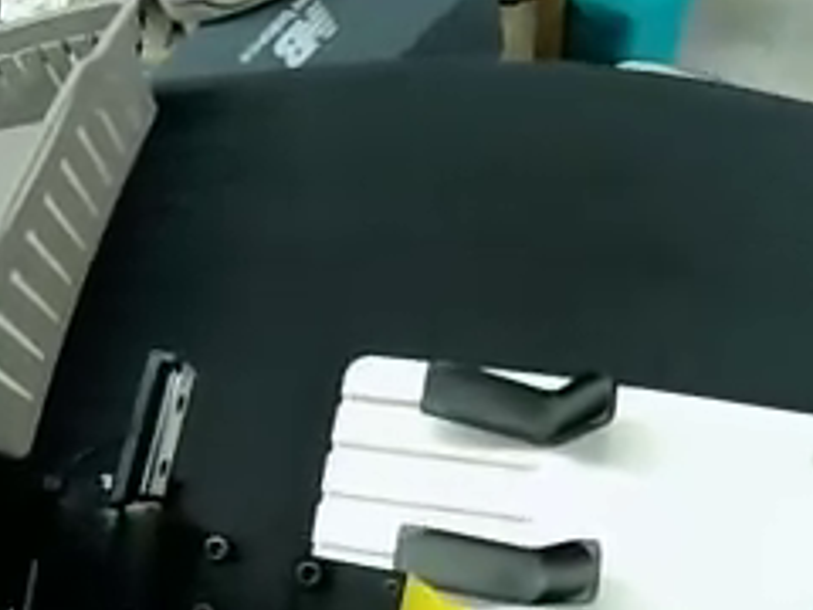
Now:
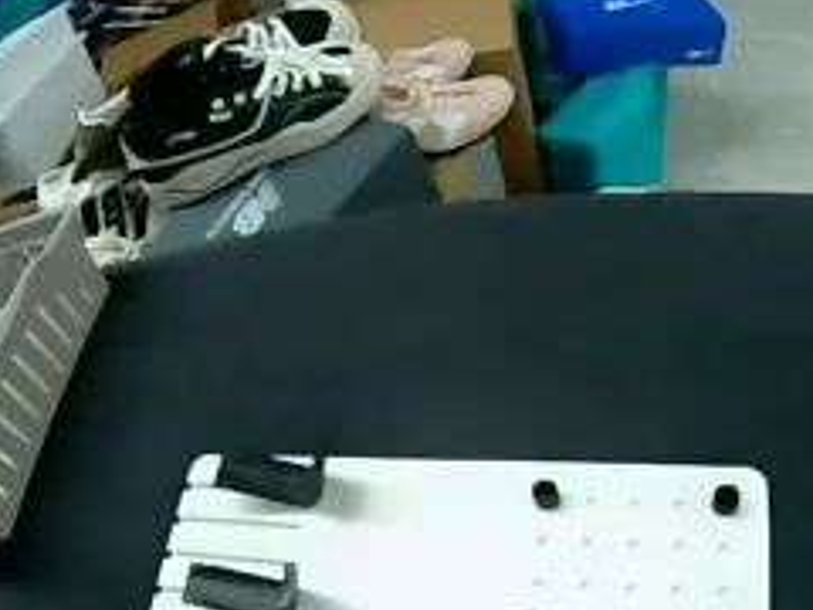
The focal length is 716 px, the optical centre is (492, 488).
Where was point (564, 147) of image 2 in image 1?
[596, 12]
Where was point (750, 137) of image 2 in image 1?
[756, 31]
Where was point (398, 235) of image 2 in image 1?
[593, 96]
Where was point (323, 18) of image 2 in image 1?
out of view
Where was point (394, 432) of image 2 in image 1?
[641, 352]
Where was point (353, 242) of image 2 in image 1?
[534, 93]
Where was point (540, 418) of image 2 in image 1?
[809, 360]
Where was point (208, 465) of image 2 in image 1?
[377, 372]
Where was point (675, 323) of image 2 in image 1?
out of view
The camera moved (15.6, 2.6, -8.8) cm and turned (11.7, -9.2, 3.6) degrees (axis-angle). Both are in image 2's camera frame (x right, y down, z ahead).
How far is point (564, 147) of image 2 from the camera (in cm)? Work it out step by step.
Match in image 1: (596, 12)
Lens distortion: too large to triangulate
Depth by eye ≈ 112.0 cm
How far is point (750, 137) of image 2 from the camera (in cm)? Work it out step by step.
Match in image 1: (756, 31)
Lens distortion: too large to triangulate
Depth by eye ≈ 147.6 cm
